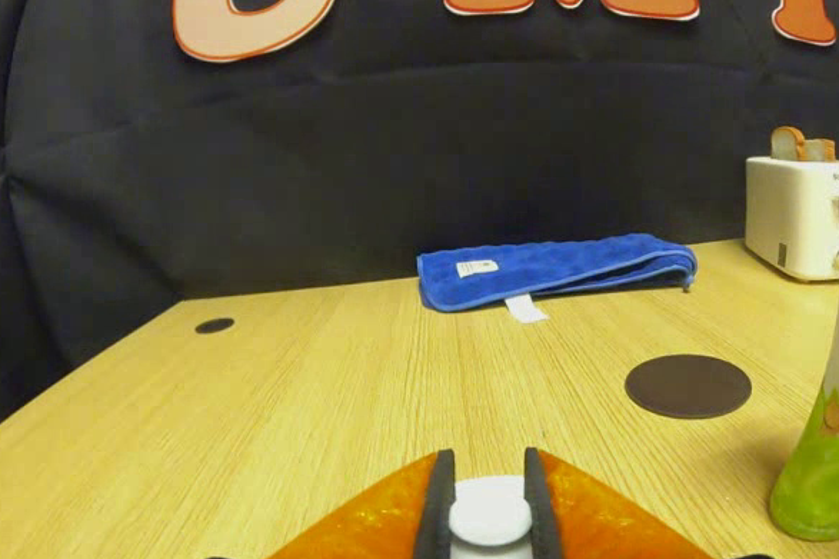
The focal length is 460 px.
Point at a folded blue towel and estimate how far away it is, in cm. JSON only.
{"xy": [553, 269], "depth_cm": 58.0}
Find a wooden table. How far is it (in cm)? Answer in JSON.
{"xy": [253, 429], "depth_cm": 30.7}
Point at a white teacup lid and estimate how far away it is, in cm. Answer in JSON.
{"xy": [490, 522], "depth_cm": 10.6}
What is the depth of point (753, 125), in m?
0.57
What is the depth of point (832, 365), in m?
0.14
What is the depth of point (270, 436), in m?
0.30
